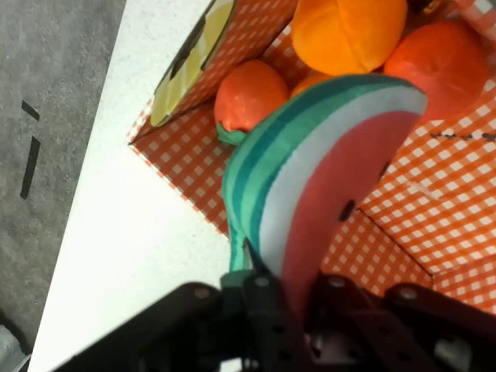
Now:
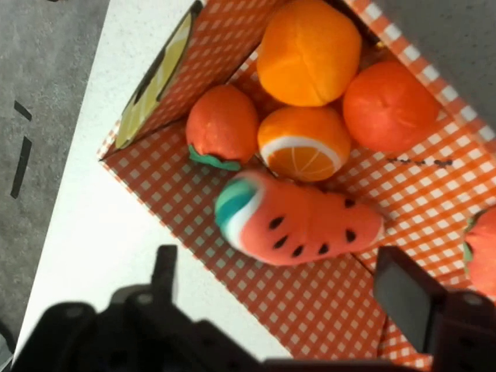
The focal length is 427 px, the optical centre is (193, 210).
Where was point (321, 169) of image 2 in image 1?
hidden
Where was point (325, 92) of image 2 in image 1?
[368, 58]
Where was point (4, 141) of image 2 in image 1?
[13, 142]
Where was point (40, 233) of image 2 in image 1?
[51, 233]
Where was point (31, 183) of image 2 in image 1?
[41, 184]
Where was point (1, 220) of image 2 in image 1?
[11, 221]
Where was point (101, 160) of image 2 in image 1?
[130, 143]
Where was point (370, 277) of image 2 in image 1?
[408, 261]
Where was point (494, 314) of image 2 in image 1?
on the gripper
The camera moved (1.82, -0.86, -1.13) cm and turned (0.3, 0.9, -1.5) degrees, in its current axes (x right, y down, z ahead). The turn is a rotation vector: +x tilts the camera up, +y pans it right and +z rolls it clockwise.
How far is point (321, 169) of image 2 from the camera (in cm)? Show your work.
In image 1: hidden, so can't triangulate
Estimated depth ~ 27.9 cm
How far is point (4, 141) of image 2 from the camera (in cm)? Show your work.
In image 1: (13, 142)
Lens distortion: small
Without the rotation = (13, 142) rotated by (-0.3, -0.9, 1.5) degrees = (7, 139)
Parallax in x = 7 - 4 = 3 px, too small to triangulate
Estimated depth ~ 214.7 cm
